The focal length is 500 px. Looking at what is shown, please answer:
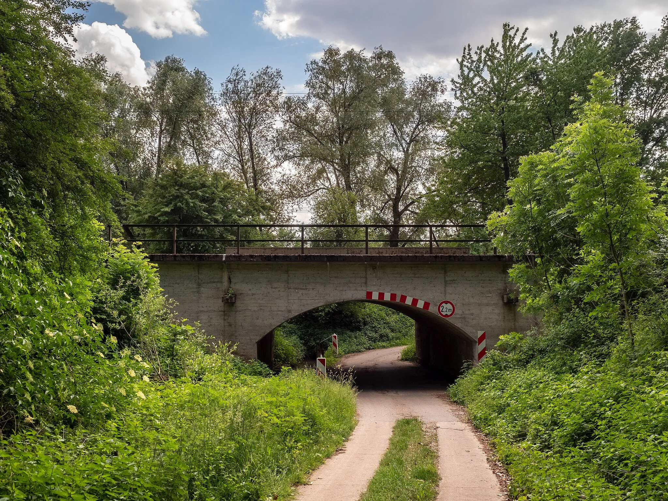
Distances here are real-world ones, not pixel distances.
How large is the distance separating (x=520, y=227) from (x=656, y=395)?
6428 millimetres

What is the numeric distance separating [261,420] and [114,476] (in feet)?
10.4

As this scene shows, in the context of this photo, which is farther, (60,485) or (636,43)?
(636,43)

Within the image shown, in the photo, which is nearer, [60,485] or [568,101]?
[60,485]

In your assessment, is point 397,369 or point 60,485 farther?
point 397,369

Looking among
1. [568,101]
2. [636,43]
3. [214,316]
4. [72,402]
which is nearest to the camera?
[72,402]

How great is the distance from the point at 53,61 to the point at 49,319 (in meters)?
3.64

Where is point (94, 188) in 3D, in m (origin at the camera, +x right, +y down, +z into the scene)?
(-3.65, -0.95, 7.58)

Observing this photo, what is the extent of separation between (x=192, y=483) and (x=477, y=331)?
1198cm

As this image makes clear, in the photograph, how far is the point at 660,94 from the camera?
1011 inches

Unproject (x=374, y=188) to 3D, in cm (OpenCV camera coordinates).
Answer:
(246, -376, 3002)

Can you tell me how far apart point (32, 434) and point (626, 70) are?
30.5m

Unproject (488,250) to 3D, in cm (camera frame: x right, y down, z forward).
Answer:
(537, -2, 1736)

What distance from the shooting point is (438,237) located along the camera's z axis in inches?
1047

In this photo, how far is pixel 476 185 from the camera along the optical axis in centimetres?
2270

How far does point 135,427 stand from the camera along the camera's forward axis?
19.0ft

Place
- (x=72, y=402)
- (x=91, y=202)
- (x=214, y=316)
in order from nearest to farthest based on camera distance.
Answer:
(x=72, y=402), (x=91, y=202), (x=214, y=316)

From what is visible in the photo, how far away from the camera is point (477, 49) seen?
21594 millimetres

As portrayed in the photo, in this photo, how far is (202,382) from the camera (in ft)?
29.0

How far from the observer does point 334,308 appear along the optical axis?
3070cm

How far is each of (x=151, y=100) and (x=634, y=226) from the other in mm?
29405

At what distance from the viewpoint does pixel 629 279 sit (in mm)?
8586

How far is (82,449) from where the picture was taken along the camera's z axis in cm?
464
